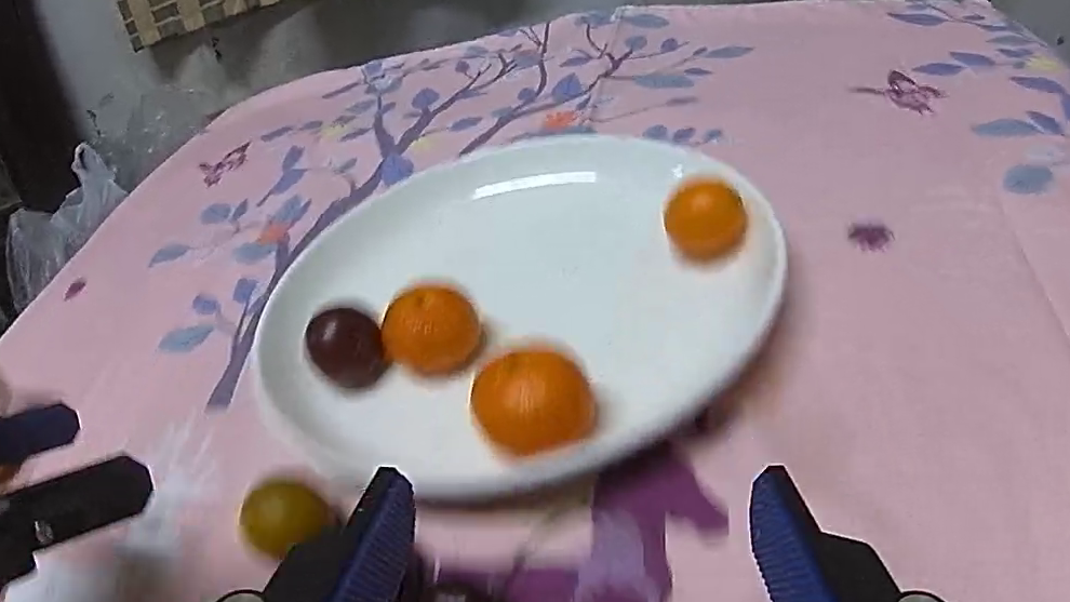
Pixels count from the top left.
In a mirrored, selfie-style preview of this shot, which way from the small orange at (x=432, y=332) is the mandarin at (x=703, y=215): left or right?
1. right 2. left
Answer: 2. left
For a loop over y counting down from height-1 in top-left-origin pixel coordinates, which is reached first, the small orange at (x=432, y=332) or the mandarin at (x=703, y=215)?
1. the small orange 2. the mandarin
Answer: 1. the small orange
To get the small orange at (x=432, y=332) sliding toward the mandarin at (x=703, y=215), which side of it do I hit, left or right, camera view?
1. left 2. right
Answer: 1. left
